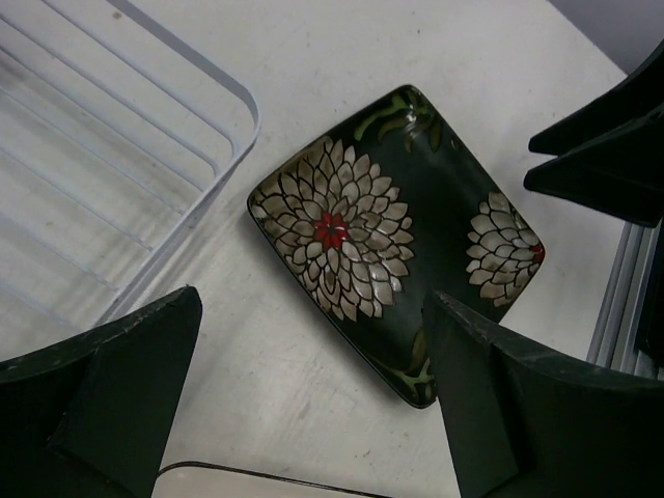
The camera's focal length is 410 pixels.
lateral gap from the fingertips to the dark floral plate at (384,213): right 2.0 in
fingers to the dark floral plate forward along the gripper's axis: 5.7 in
